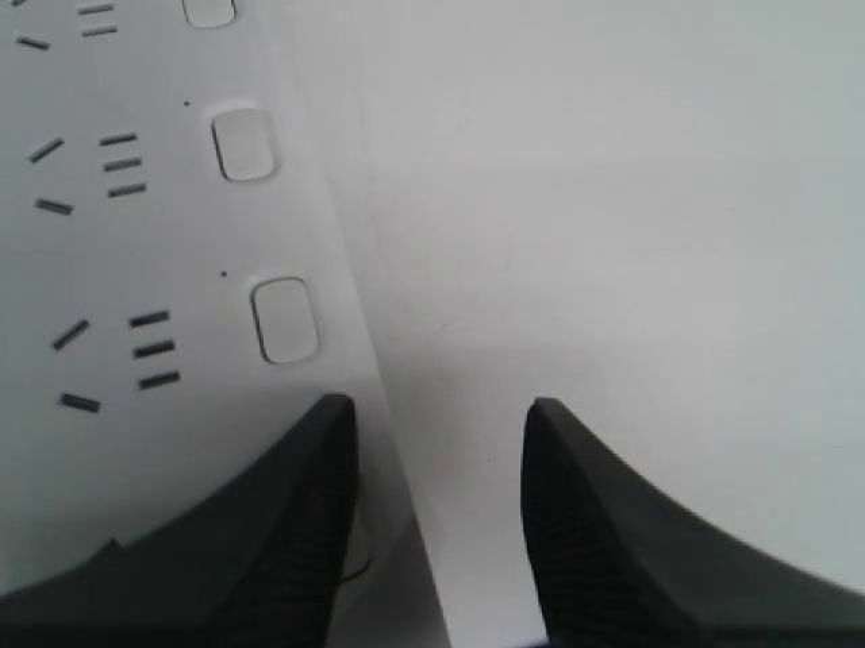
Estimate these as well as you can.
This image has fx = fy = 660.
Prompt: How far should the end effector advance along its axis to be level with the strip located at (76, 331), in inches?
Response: 0.4 in

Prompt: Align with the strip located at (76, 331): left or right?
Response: left

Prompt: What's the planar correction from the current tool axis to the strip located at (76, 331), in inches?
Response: left: 2.6 in, up: 1.0 in

